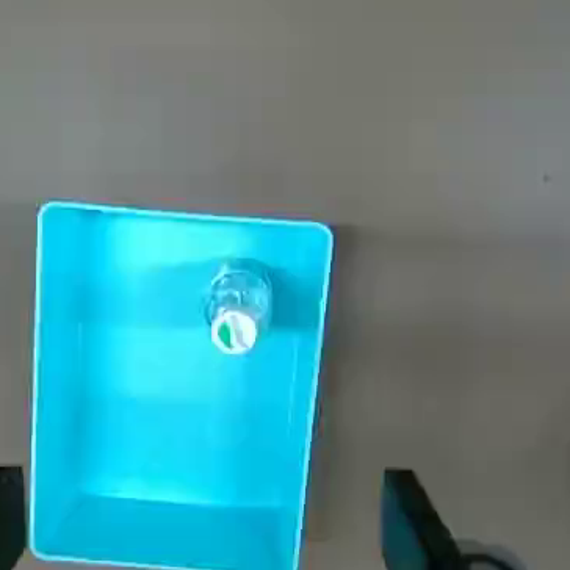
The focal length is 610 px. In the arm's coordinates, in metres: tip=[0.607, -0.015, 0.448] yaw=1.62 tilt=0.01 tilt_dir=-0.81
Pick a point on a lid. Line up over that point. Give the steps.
Lid: at (234, 328)
Where the gripper would land: (239, 285)
Gap right in the image: about -0.002 m
Gap up in the image: about -0.018 m
Image right, in the arm's axes = (cos(yaw), sin(yaw)) = (cos(1.62), sin(1.62)) = (-0.049, 0.999)
Image up, in the arm's axes = (-sin(yaw), cos(yaw)) = (-0.999, -0.049)
Move = gap right * image right + gap up * image up = -0.002 * (-0.049, 0.999) + (-0.018) * (-0.999, -0.049) = (0.018, -0.001) m
New position = tip + move = (0.607, -0.015) + (0.018, -0.001) = (0.625, -0.016) m
Length of the move = sqrt(0.018^2 + (-0.001)^2) = 0.018 m
Already lined up (within 0.02 m)? 0.018 < 0.02, so yes
